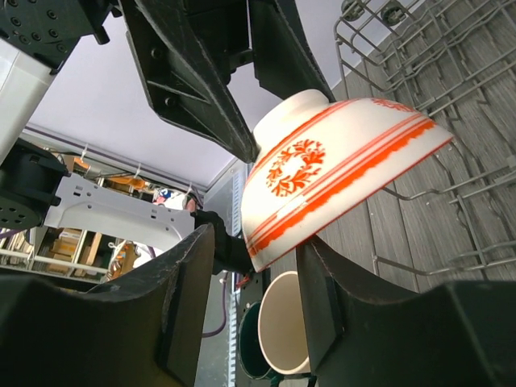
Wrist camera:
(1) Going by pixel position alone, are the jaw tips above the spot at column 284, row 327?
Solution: yes
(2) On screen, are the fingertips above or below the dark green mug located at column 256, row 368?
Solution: above
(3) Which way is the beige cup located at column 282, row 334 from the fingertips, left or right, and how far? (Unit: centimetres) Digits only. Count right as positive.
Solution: 2.6
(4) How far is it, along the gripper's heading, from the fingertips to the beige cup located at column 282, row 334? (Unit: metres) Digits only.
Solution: 0.011
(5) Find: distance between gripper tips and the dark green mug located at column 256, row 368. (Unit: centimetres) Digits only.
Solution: 30.4
